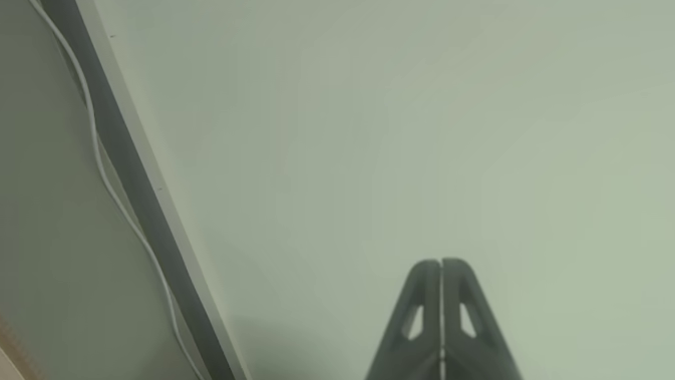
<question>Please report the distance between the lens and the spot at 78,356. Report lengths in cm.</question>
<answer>69.7 centimetres</answer>
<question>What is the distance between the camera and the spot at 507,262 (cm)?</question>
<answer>72.3 centimetres</answer>
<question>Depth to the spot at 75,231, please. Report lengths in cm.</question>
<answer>71.8 centimetres</answer>
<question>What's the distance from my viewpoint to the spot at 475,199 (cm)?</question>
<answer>68.9 centimetres</answer>
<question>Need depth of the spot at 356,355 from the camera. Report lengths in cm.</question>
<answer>88.4 centimetres</answer>
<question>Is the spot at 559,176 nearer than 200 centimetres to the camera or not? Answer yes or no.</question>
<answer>yes</answer>
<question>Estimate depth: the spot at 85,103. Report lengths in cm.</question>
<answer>75.1 centimetres</answer>
